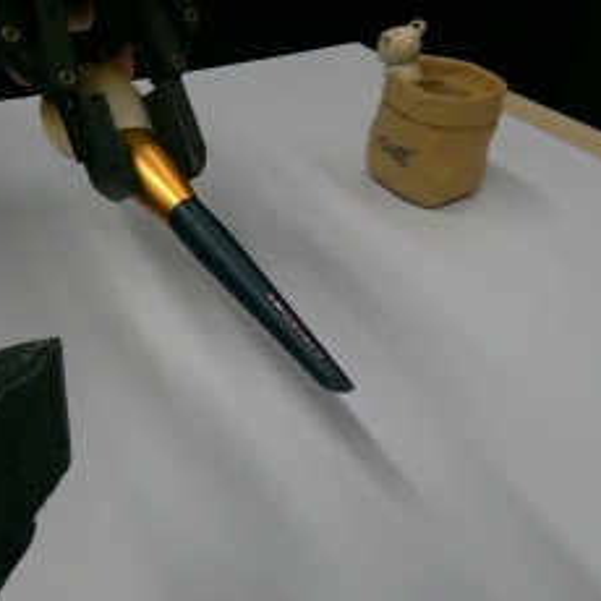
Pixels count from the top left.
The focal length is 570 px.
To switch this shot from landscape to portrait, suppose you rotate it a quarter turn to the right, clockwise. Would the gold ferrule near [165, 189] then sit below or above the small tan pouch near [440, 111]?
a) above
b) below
a
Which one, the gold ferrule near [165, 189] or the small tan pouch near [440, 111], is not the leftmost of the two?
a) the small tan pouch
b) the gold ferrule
a
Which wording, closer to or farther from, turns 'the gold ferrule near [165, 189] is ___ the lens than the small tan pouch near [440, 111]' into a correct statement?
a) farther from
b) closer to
b
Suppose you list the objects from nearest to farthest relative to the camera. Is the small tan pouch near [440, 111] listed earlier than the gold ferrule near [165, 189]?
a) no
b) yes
a
